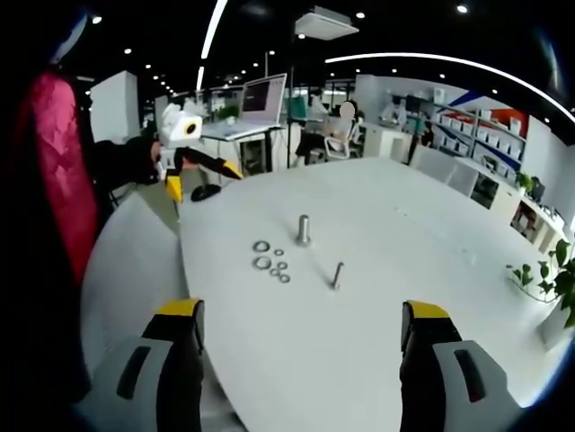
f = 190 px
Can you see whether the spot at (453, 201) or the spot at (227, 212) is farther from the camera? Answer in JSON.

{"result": "spot at (453, 201)"}

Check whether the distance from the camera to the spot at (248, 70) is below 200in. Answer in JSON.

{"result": true}

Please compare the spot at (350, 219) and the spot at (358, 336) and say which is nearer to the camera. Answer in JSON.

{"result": "spot at (358, 336)"}

